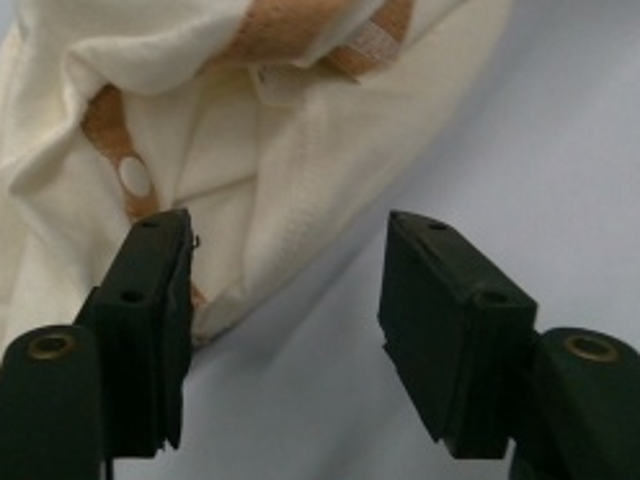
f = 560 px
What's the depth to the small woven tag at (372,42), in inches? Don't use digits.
Four inches

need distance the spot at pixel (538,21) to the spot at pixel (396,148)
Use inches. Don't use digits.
Three inches

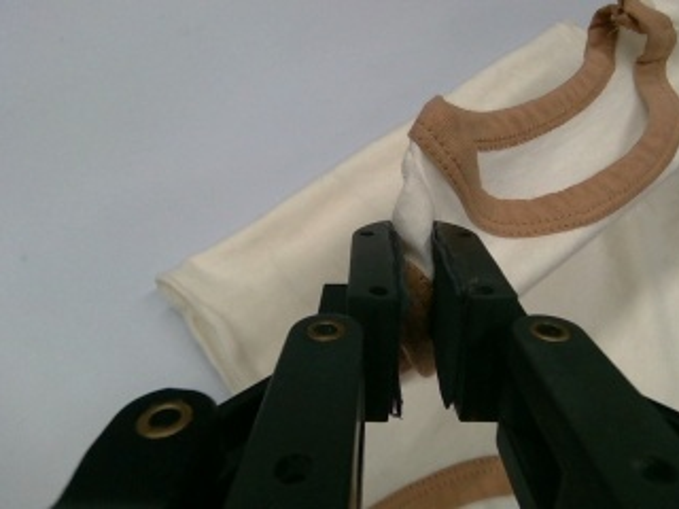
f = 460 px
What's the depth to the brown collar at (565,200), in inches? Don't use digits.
Five inches

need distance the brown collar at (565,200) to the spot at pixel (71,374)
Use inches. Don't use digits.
Seven inches

